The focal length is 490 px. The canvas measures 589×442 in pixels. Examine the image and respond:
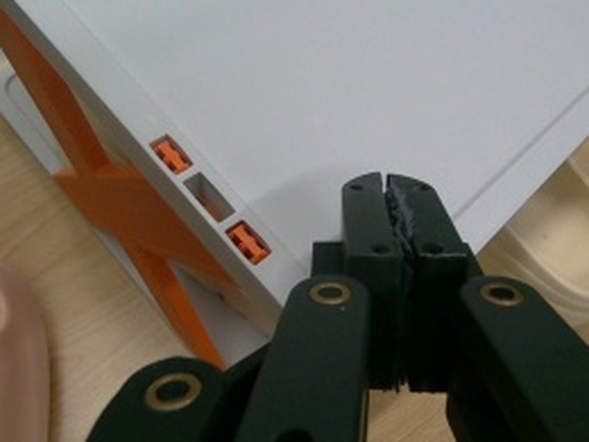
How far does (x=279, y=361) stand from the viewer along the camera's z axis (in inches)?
2.40

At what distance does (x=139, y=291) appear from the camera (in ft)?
0.89

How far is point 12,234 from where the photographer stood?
0.28m

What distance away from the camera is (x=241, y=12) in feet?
0.43

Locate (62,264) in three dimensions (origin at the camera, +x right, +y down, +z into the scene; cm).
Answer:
(-12.3, 2.3, 27.3)

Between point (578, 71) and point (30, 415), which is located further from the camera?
point (30, 415)

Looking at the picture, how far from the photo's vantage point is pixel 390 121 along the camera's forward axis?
0.414 feet

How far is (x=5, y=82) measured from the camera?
0.31 metres

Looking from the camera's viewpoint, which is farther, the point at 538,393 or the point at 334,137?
the point at 334,137

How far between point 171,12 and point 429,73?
7.1 centimetres

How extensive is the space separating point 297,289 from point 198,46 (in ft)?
0.25

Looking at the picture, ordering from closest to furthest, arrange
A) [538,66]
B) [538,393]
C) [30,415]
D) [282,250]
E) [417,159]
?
1. [538,393]
2. [282,250]
3. [417,159]
4. [538,66]
5. [30,415]

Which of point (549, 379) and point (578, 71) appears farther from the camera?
point (578, 71)

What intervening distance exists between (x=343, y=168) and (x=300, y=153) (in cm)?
1.4

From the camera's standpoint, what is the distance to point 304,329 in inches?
2.62

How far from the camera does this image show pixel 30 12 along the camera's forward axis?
120 millimetres

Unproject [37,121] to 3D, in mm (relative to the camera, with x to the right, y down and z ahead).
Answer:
(-150, -59, 301)

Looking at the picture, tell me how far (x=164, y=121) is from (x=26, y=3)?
0.05 metres

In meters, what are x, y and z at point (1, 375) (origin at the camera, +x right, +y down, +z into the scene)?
(-0.117, 0.062, 0.207)

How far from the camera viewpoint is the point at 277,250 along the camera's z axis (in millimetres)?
92

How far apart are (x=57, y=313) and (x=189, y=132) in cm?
18.7

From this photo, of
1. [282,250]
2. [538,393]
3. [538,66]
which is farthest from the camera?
[538,66]

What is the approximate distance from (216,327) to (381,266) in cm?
19.5
